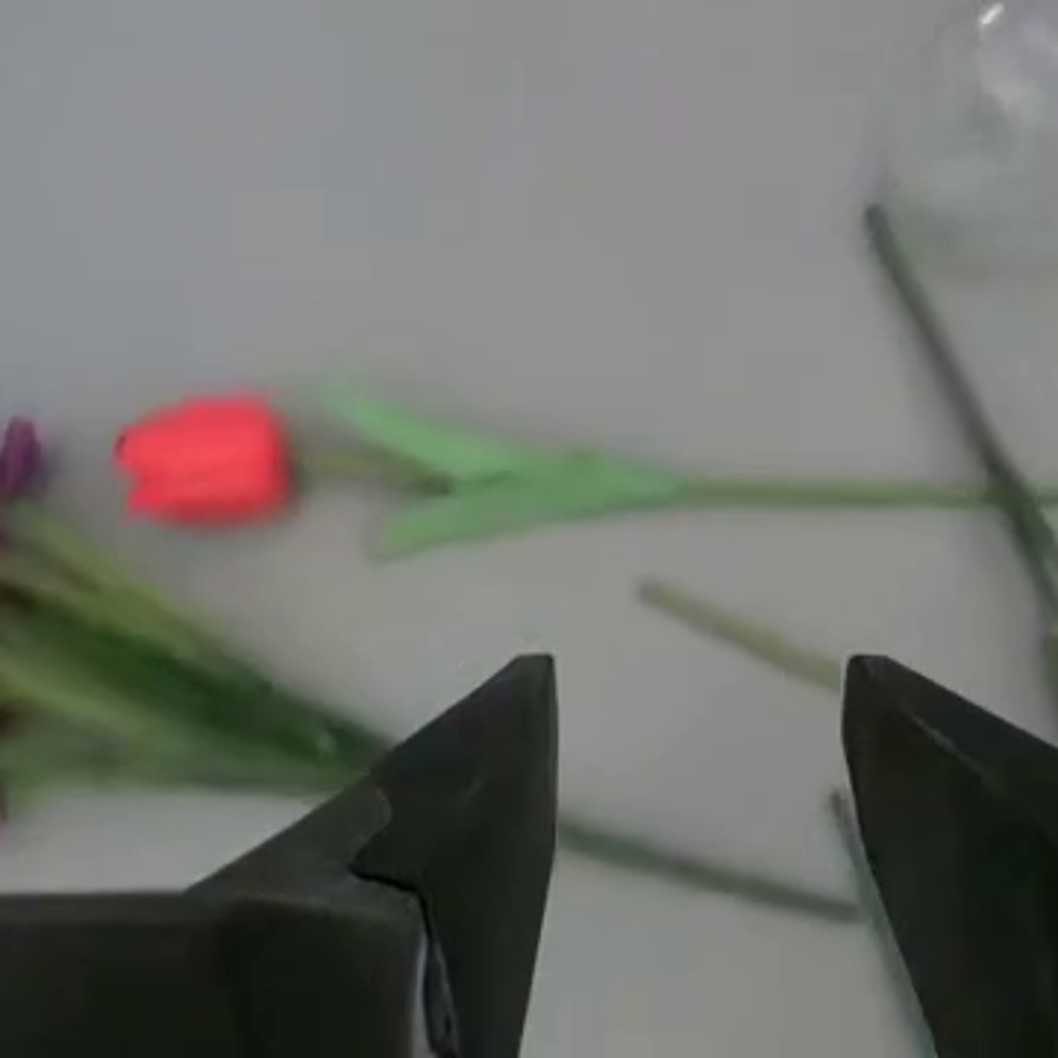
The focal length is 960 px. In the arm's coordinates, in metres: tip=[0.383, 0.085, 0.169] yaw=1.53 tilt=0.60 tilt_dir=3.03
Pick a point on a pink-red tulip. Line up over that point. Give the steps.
Pink-red tulip: at (204, 459)
Where the gripper would land: (623, 755)
Gap right in the image: about -0.117 m
Gap up in the image: about 0.078 m
Image right, in the arm's axes = (cos(yaw), sin(yaw)) = (cos(1.53), sin(1.53)) = (0.041, 0.999)
Image up, in the arm's axes = (-sin(yaw), cos(yaw)) = (-0.999, 0.041)
Move = gap right * image right + gap up * image up = -0.117 * (0.041, 0.999) + 0.078 * (-0.999, 0.041) = (-0.083, -0.114) m
Target = tip + move = (0.383, 0.085) + (-0.083, -0.114) = (0.300, -0.029) m
Distance to move = sqrt((-0.083)^2 + (-0.114)^2) = 0.141 m
Already lined up (within 0.02 m)? 0.141 >= 0.02, so no
